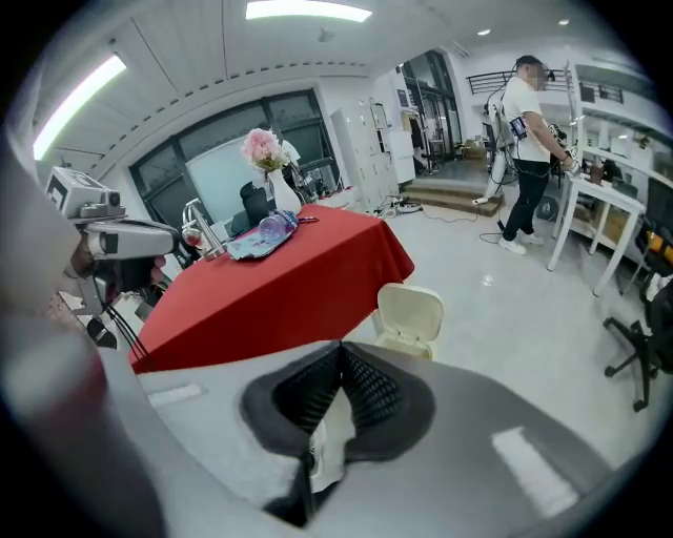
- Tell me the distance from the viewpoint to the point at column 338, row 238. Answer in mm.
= 333
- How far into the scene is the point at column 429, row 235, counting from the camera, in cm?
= 164
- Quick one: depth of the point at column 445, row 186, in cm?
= 228
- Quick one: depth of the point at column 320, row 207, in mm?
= 652
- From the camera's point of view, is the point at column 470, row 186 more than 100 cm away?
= yes
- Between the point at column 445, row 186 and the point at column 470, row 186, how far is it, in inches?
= 17
